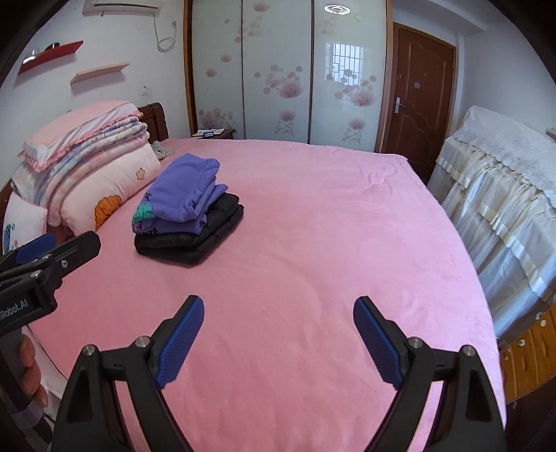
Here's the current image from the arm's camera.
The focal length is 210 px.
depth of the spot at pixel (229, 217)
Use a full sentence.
The camera sees the spot at pixel (229, 217) at a depth of 588 mm.

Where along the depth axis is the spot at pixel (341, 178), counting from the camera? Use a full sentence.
The depth of the spot at pixel (341, 178) is 936 mm.

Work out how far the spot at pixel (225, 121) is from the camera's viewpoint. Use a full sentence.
The camera sees the spot at pixel (225, 121) at a depth of 1908 mm.

